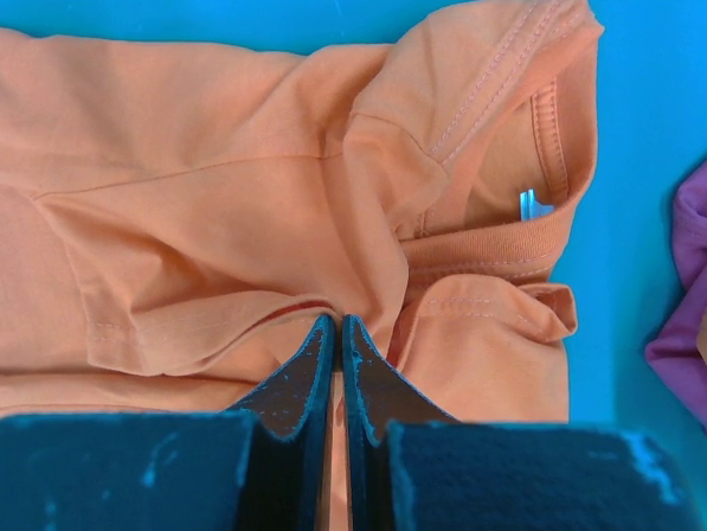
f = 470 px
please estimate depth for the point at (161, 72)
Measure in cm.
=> 20 centimetres
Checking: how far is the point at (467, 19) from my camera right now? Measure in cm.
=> 19 centimetres
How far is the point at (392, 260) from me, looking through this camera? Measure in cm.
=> 19 centimetres
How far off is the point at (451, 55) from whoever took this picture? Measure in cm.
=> 19 centimetres
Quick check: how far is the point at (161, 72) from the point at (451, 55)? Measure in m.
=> 0.12 metres
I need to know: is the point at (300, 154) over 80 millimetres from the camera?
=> yes
